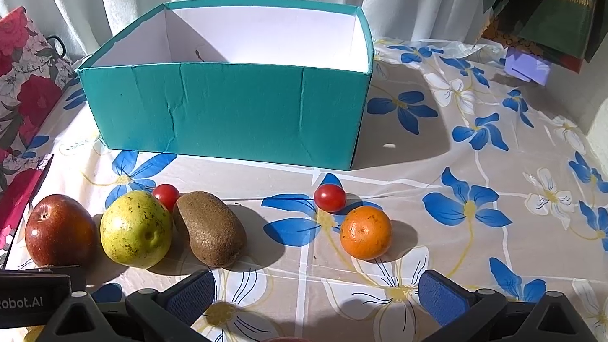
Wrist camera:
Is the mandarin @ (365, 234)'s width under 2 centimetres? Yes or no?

no

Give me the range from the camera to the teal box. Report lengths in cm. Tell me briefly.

23.7 centimetres, roughly.

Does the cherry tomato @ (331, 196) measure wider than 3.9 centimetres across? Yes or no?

no

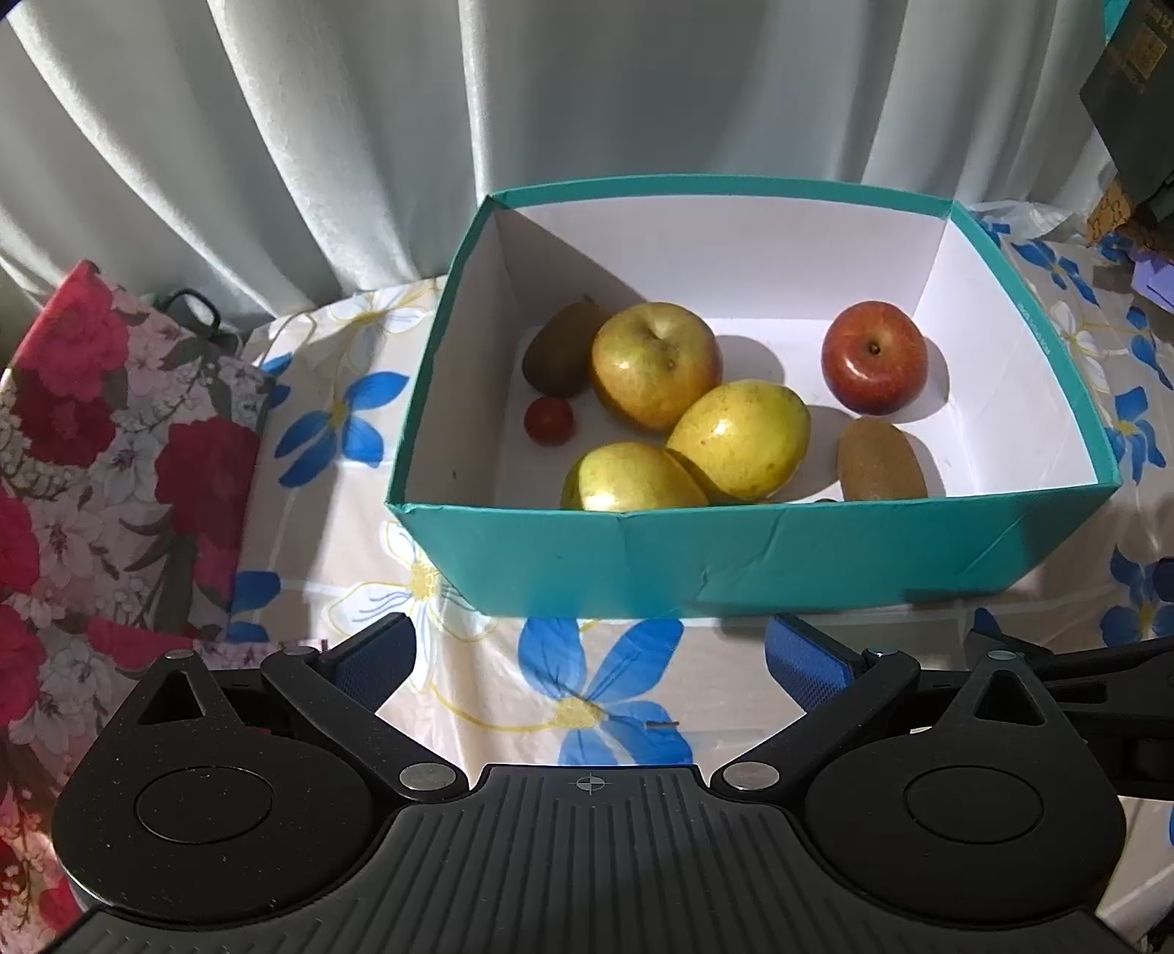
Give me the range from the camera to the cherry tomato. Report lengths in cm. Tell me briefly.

29.9 centimetres, roughly.

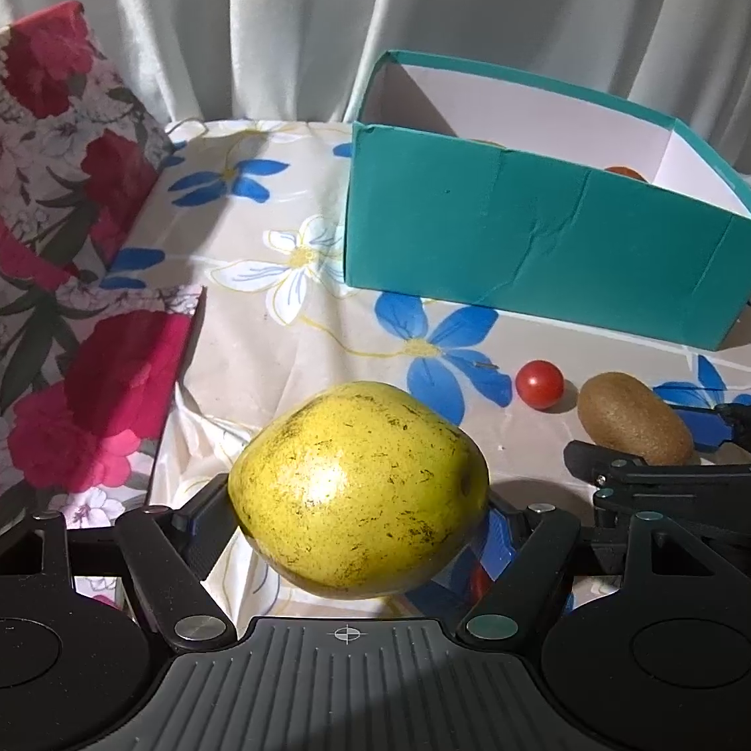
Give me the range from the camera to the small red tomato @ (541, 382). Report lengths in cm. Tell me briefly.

24.5 centimetres, roughly.

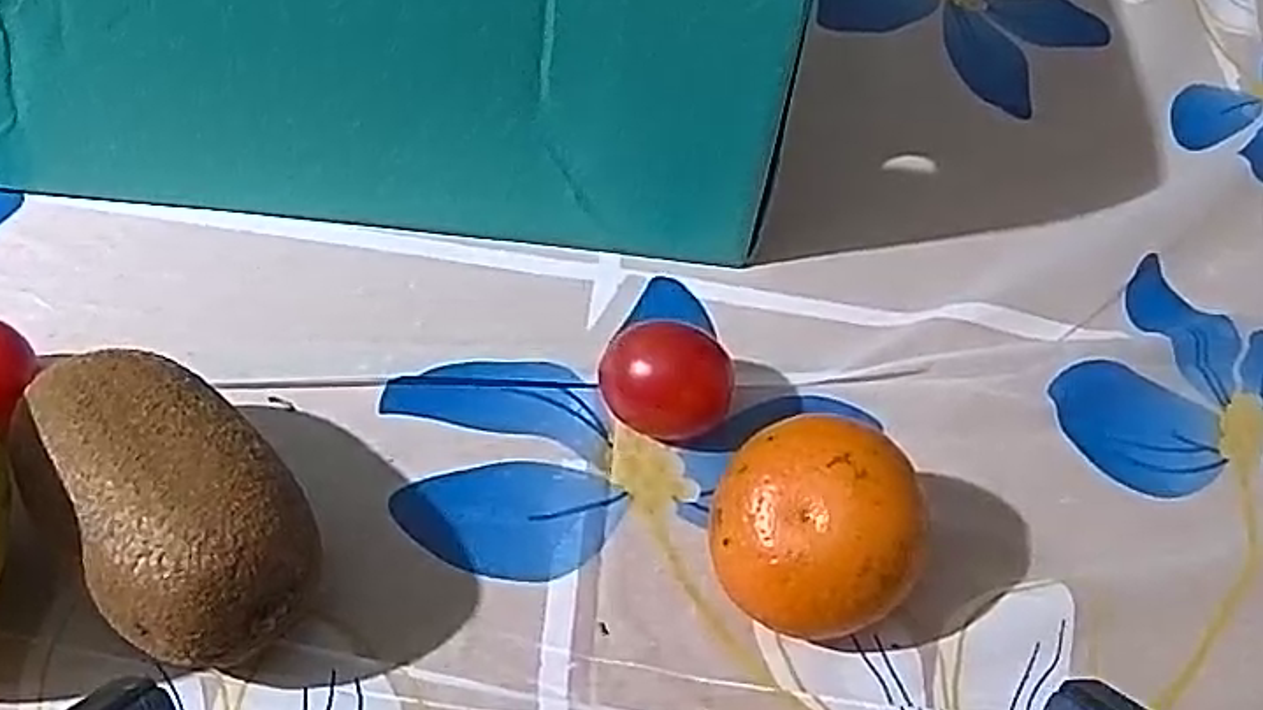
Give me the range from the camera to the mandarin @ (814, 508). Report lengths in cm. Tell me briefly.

23.3 centimetres, roughly.

